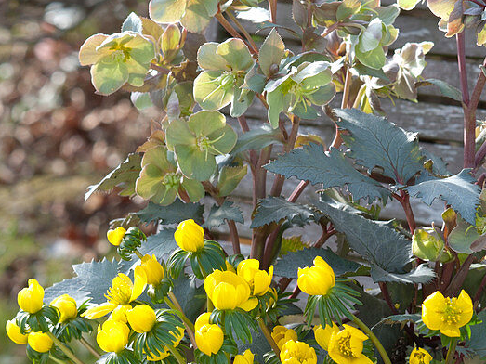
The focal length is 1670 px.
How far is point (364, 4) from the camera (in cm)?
120.8
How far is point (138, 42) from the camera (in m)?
1.167
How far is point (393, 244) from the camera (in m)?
1.169
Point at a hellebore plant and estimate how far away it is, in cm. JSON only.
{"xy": [334, 198], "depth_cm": 124.4}
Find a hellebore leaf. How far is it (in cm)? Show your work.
Location: (328, 172)
Edges: (279, 155), (387, 191)
Size in pixels = √((387 − 279)² + (191 − 155)²) = 114 px
Actual size ≈ 7.8 cm
Depth = focal length × actual size ÷ size in pixels = 1670 × 7.8 ÷ 114 = 114.3 cm
